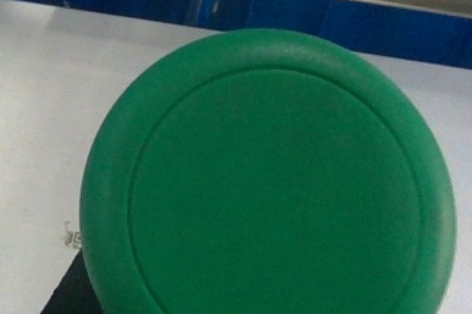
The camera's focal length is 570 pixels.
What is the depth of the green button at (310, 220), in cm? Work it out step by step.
Real span ~ 4.1 cm
Endpoints: (79, 220), (455, 220)
Span in the image = 455 - 79 = 376 px
Depth = focal length * real span / span in the image = 570 * 4.1 / 376 = 6.2 cm
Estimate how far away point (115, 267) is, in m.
0.061
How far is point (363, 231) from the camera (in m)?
0.060
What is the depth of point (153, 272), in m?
0.060
